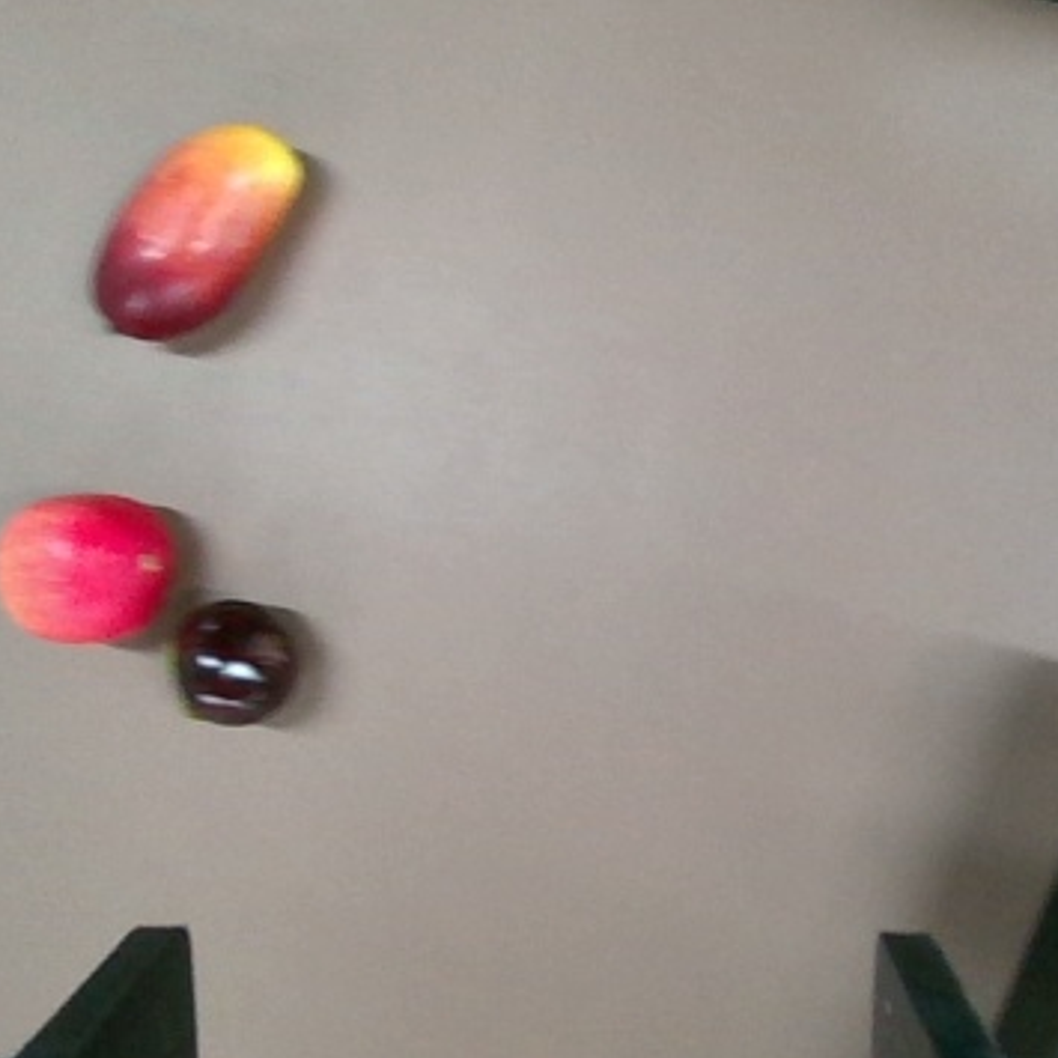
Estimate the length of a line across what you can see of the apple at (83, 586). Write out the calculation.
Real span ~ 6.9 cm
Edge pixels: (83, 496), (83, 642)
Apparent span = 642 - 496 = 146 px
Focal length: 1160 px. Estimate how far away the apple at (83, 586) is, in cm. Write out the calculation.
Distance from the camera = focal length * real span / apparent span = 1160 * 6.9 / 146 = 54.8 cm
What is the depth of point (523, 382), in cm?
57.2
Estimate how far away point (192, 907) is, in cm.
59.9
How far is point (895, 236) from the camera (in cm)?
54.9
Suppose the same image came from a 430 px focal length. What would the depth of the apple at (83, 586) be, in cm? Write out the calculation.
Distance from the camera = focal length * real span / apparent span = 430 * 6.9 / 146 = 20.3 cm
